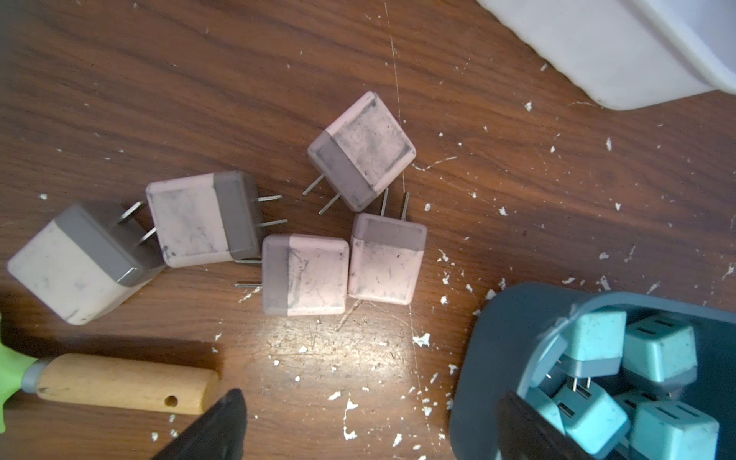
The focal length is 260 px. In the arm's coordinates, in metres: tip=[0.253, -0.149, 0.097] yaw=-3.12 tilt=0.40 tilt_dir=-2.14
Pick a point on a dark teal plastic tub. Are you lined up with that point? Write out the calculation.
Dark teal plastic tub: at (525, 317)
Going straight down, the gripper lands at: (341, 308)
Offset right in the image ≈ 0.096 m
Offset up in the image ≈ 0.005 m, ignoring height (the point only appears below the landing spot because of the viewpoint)
Image right, in the arm's axes = (cos(yaw), sin(yaw)) = (cos(-3.12), sin(-3.12)) = (-1.000, -0.022)
Image up, in the arm's axes = (-sin(yaw), cos(yaw)) = (0.022, -1.000)
Move = offset right * image right + offset up * image up = 0.096 * (-1.000, -0.022) + 0.005 * (0.022, -1.000) = (-0.096, -0.007) m
Goal = tip + move = (0.253, -0.149) + (-0.096, -0.007) = (0.157, -0.156) m
Distance to move = sqrt((-0.096)^2 + (-0.007)^2) = 0.096 m
Lined up (within 0.02 m)? 0.096 >= 0.02, so no
